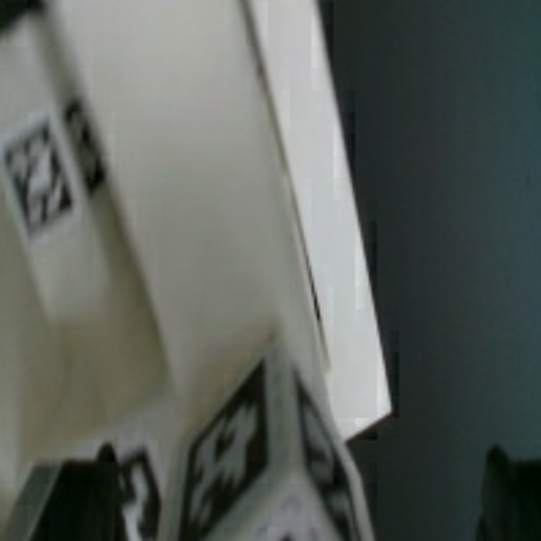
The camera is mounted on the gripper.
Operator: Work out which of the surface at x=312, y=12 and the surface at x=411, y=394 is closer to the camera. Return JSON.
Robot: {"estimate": "surface at x=312, y=12"}
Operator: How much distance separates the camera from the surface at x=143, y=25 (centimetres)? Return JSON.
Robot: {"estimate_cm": 8.0}
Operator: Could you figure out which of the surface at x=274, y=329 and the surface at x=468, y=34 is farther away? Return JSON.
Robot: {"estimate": "surface at x=468, y=34"}
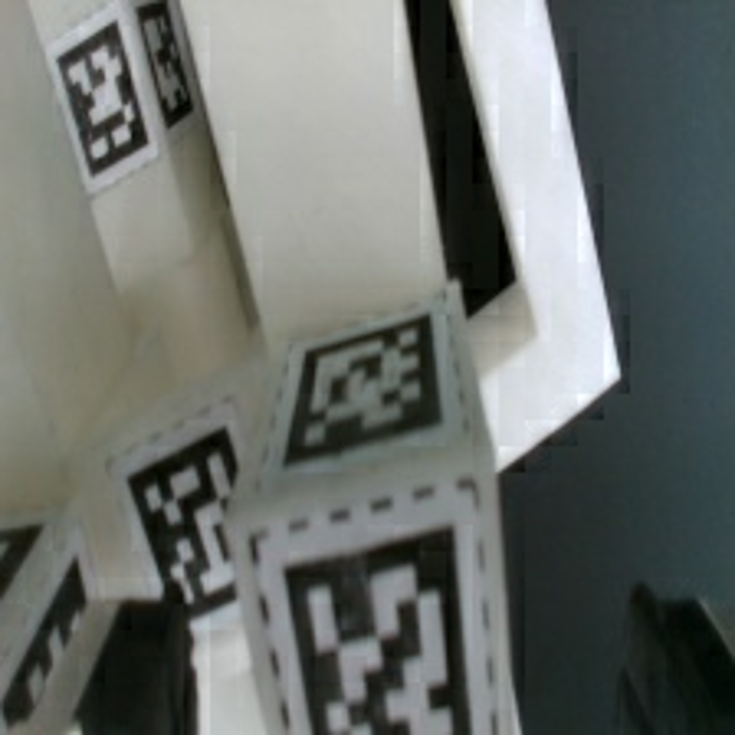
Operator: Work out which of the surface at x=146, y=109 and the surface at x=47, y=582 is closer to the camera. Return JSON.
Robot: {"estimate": "surface at x=47, y=582"}
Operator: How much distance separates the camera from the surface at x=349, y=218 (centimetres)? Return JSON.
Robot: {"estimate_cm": 8.2}
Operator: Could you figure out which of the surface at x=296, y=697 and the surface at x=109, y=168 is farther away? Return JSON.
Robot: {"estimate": "surface at x=109, y=168"}
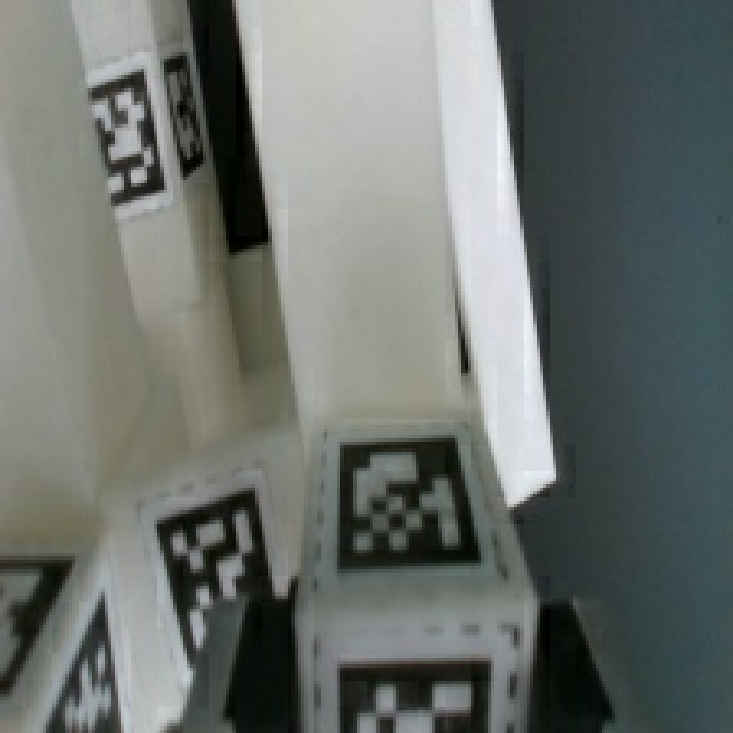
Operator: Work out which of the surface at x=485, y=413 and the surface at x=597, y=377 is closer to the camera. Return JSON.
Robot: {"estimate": "surface at x=485, y=413"}
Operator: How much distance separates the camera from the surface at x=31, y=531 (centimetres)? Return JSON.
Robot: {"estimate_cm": 11.0}
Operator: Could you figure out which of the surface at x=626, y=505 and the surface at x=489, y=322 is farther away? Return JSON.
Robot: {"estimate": "surface at x=626, y=505"}
